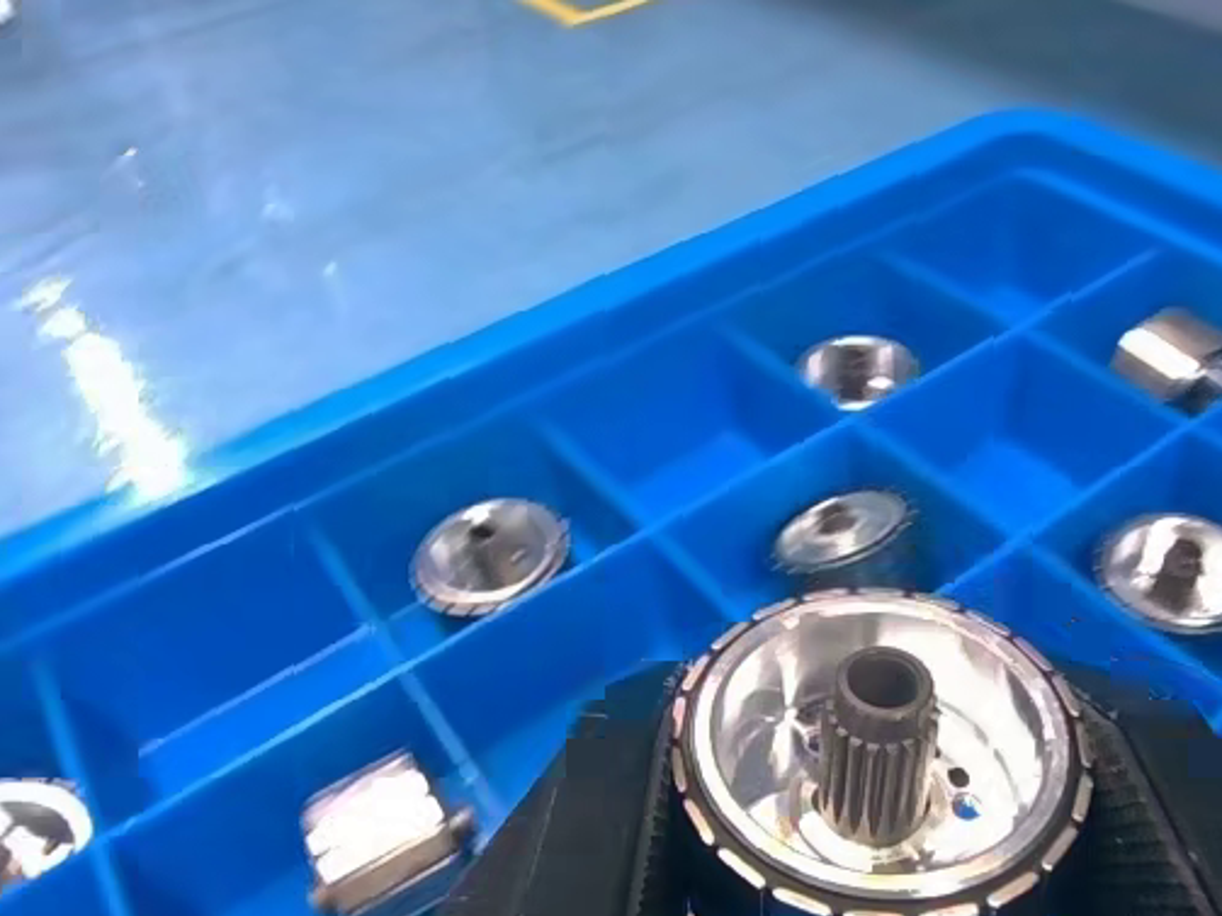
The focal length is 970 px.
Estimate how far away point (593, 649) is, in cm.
19.9
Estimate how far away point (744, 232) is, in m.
0.23
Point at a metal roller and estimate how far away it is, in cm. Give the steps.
Position in the image: (878, 778)
Edges: (696, 837), (1090, 775)
Apparent span = √((1090 − 696)² + (837 − 775)²) = 399 px
True span ≈ 3.2 cm
Distance from the camera = focal length × true span / apparent span = 970 × 3.2 / 399 = 7.8 cm
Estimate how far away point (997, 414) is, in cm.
24.2
